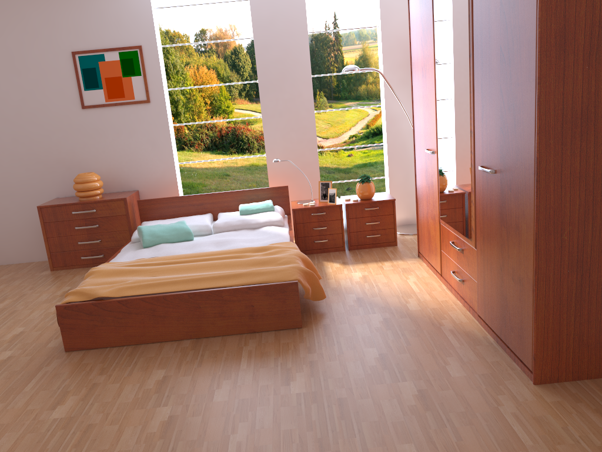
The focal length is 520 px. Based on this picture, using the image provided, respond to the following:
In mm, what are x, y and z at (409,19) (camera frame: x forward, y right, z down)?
(3847, 800, -1525)

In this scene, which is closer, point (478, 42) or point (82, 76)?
point (478, 42)

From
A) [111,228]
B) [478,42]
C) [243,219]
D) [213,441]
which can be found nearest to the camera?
[213,441]

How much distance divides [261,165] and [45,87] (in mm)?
3009

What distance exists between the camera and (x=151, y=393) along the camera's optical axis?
8.41 ft

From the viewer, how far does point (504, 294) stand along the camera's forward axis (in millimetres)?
2583

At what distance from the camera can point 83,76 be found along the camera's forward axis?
4864 mm

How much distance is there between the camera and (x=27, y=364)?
3.00 meters

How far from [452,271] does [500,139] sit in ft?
3.80

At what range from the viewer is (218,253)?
3646 mm

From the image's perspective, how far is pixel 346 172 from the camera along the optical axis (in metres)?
7.15

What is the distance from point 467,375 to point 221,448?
3.87ft

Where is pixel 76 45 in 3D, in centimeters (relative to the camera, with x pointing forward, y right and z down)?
(480, -207, -166)

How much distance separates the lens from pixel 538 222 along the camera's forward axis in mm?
2156

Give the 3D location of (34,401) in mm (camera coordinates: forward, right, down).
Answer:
(2588, -1324, 871)

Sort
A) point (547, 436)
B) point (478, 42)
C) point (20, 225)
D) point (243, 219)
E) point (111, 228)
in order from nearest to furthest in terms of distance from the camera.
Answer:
point (547, 436) → point (478, 42) → point (243, 219) → point (111, 228) → point (20, 225)

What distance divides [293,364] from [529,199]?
4.59 ft

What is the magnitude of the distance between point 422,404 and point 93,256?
3.58 meters

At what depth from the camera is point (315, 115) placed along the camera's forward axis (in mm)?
7022

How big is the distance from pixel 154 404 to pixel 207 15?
219 inches

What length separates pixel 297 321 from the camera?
3130 millimetres

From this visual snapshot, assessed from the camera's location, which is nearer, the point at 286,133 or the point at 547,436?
the point at 547,436

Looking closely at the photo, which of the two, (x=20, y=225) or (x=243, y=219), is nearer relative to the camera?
(x=243, y=219)
